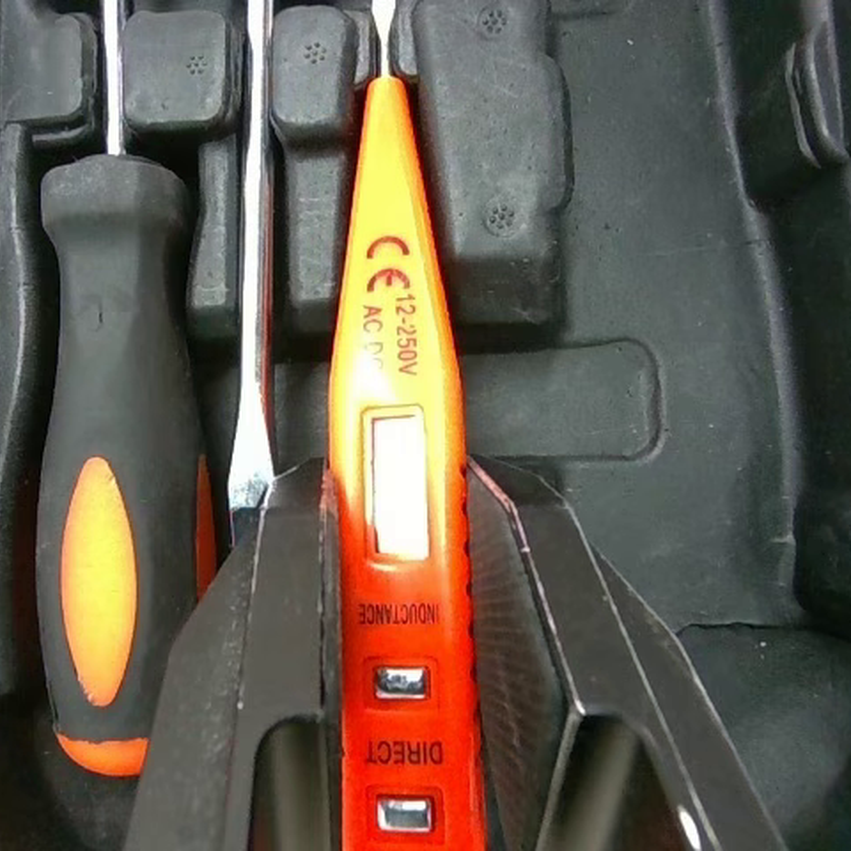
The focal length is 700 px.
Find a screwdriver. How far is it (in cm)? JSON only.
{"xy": [110, 585], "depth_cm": 9.1}
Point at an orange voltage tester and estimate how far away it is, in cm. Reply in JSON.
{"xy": [392, 339], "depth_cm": 9.4}
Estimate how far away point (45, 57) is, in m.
0.105
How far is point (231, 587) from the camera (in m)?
0.071
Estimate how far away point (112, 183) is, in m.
0.099
